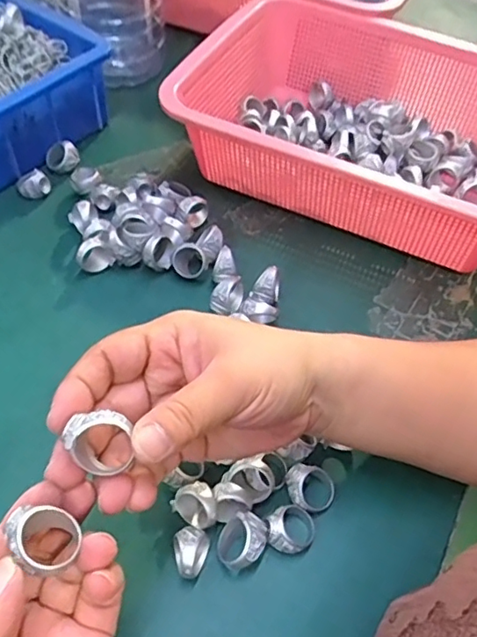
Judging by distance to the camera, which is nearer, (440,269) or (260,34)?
(440,269)

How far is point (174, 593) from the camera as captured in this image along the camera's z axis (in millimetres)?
293

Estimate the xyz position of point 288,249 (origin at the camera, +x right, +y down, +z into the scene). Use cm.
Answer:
(4.0, -5.5, 45.6)

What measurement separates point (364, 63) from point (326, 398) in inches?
15.51

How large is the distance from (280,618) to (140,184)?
34.0 centimetres

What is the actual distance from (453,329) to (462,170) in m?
0.17

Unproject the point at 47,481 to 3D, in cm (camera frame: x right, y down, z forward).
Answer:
(-7.8, 6.7, 22.9)

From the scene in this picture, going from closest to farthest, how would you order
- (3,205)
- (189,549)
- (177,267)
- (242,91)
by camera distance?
1. (189,549)
2. (177,267)
3. (3,205)
4. (242,91)

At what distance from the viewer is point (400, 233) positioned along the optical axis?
1.415 ft

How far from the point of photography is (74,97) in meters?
0.49

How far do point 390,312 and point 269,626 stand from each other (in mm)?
236

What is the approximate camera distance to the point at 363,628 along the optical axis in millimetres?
287

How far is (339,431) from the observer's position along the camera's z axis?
292 mm

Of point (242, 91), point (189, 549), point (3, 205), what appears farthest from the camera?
point (242, 91)

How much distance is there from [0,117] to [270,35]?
0.25 m

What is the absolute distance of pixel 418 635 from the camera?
217 mm

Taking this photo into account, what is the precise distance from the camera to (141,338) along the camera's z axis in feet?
0.84

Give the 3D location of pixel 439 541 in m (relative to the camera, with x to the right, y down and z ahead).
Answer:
(0.120, 0.133, 0.324)

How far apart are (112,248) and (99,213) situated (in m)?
0.06

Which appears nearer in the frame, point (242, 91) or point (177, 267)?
point (177, 267)

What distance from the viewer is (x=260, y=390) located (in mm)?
245

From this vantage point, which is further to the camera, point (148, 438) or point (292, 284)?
point (292, 284)

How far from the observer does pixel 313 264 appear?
44.8cm
